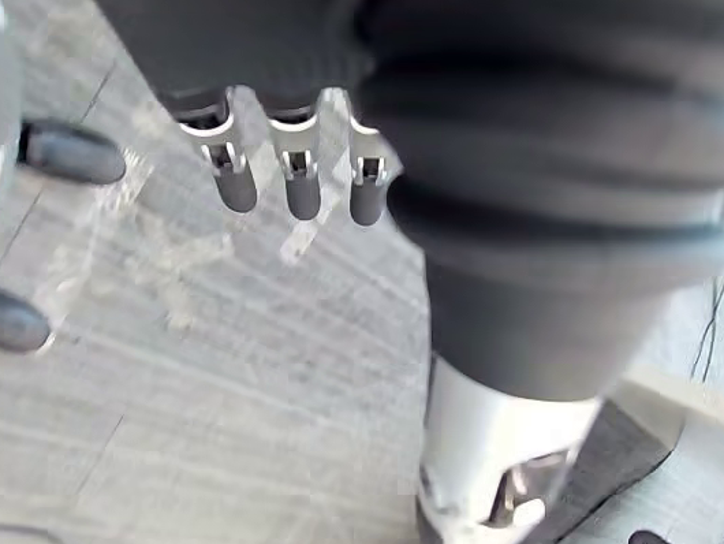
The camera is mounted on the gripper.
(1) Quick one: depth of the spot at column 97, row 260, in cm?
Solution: 61.0 cm.
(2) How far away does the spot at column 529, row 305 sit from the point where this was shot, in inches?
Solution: 3.4 in.
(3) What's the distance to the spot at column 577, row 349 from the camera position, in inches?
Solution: 3.7 in.
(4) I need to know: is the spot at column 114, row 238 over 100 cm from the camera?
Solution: No.
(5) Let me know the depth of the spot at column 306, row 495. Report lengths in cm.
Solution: 88.9 cm.
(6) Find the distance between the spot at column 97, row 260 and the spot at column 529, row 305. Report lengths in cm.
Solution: 66.9 cm.
